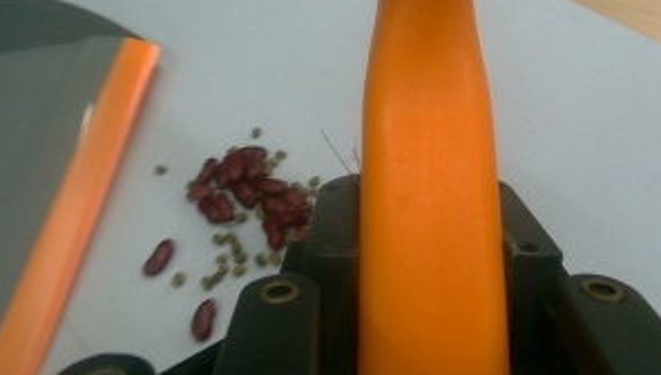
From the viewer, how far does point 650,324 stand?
0.201 feet

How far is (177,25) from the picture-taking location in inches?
11.27

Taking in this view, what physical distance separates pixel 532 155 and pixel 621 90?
0.217ft

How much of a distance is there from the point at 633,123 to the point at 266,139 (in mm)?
178

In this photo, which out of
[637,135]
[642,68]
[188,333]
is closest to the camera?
[188,333]

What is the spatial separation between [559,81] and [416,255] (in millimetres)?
208

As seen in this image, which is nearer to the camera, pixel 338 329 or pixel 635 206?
pixel 338 329

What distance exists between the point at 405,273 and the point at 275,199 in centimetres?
14.3

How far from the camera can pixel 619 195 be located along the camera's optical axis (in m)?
0.20

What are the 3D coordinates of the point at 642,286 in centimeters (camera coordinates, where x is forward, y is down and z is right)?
(18.2, 3.9, 12.4)

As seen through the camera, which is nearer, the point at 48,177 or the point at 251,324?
the point at 251,324

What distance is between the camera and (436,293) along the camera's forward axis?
0.07m

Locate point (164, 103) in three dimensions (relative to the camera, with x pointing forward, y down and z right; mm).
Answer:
(255, -43, -85)

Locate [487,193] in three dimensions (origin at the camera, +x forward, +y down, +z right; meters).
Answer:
(0.080, 0.001, 0.027)

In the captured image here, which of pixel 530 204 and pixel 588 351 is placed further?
pixel 530 204

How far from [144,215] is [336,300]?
0.539ft

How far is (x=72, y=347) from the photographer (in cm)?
19.2

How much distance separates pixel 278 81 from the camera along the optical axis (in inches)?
10.14

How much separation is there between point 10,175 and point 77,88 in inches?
2.13

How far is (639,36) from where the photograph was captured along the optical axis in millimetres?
254

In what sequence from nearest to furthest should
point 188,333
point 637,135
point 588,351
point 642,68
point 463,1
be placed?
point 588,351, point 463,1, point 188,333, point 637,135, point 642,68

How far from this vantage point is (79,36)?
0.27m

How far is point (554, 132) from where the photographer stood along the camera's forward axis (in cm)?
22.5
